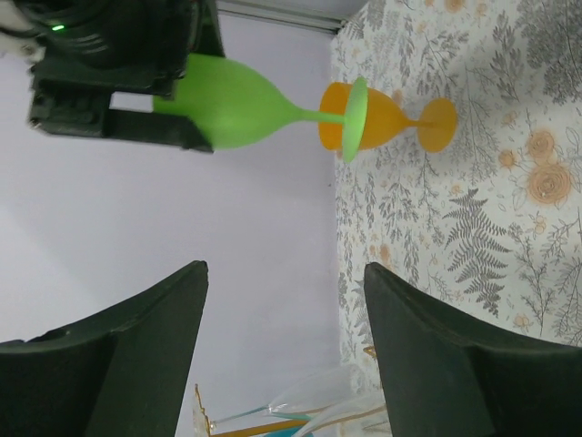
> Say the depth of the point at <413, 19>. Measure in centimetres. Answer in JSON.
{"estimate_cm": 53.8}
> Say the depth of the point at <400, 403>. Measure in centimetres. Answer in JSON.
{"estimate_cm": 10.2}
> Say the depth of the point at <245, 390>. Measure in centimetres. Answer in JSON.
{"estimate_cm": 74.0}
